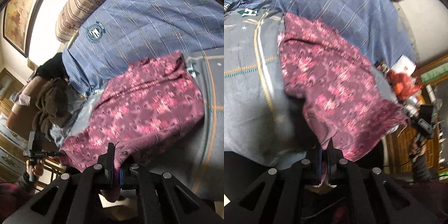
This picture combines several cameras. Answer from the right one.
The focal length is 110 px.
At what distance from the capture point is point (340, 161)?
79 mm

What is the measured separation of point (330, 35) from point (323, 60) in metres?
0.161

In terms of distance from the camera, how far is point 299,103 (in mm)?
204

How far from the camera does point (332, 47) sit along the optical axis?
306 millimetres

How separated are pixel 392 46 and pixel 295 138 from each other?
82.2 cm

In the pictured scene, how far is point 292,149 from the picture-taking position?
0.556 feet

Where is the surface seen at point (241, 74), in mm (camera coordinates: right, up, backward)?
(-168, 70, -127)

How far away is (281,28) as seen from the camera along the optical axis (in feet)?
0.715

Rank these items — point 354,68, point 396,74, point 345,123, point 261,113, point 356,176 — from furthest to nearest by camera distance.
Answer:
point 396,74
point 354,68
point 345,123
point 261,113
point 356,176

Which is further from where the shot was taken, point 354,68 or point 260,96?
point 354,68

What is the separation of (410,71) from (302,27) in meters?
0.892

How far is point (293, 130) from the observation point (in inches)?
7.15

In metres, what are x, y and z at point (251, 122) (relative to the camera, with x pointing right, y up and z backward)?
(-0.137, -0.017, -0.134)

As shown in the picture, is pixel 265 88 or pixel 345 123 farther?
pixel 345 123

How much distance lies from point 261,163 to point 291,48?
0.843 ft

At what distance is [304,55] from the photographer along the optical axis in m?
0.234

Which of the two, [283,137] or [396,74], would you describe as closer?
[283,137]

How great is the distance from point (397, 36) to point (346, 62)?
0.556m

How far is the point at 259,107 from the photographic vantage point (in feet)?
0.491

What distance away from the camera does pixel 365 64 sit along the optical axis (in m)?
0.446

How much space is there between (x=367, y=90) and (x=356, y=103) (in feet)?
0.359

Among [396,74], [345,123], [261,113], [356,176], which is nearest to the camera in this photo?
[356,176]

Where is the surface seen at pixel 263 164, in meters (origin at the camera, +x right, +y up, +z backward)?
(-0.114, -0.085, -0.126)
